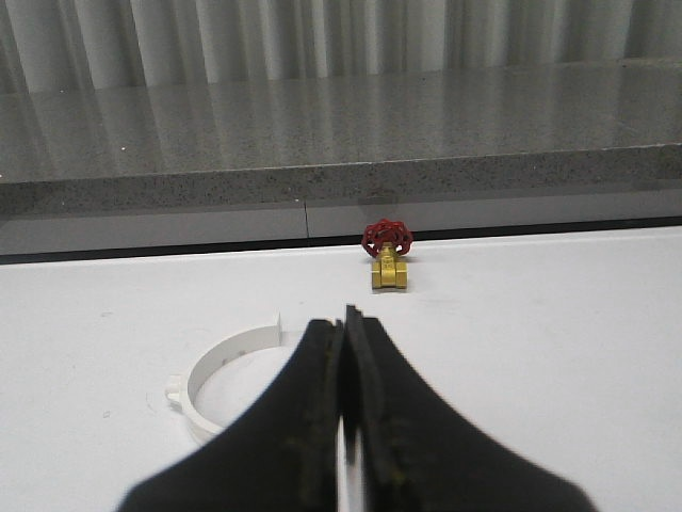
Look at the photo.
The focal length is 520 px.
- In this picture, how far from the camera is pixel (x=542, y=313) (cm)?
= 45.0
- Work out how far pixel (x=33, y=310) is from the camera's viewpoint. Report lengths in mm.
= 508
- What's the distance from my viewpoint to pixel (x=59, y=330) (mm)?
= 475
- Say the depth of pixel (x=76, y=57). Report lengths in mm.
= 1150
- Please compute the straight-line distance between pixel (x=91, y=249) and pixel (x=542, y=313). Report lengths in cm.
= 48.8
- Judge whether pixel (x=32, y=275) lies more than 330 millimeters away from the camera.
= Yes
